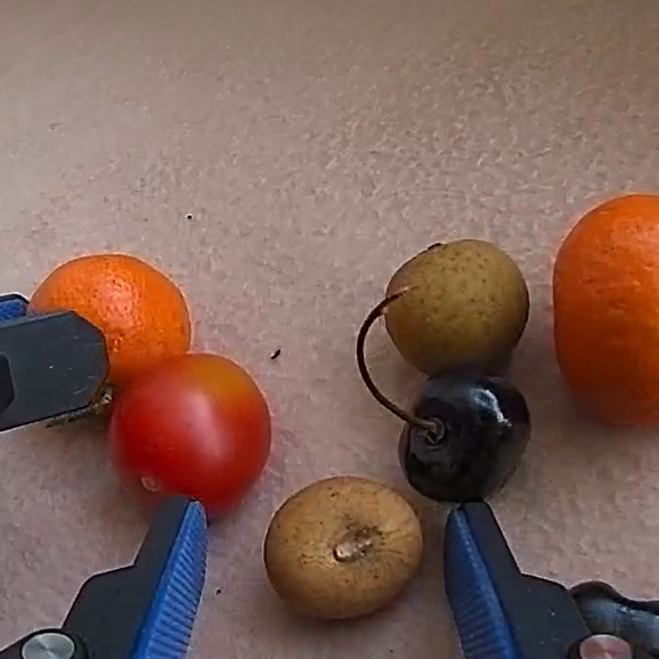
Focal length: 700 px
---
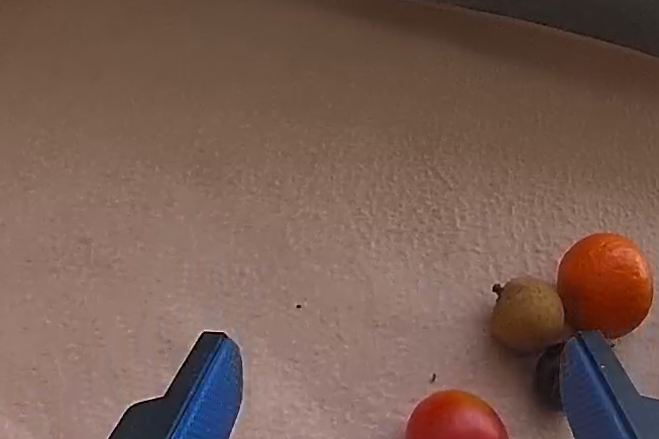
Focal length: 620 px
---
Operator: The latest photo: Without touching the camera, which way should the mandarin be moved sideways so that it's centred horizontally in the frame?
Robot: left
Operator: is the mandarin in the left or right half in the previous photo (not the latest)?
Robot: left
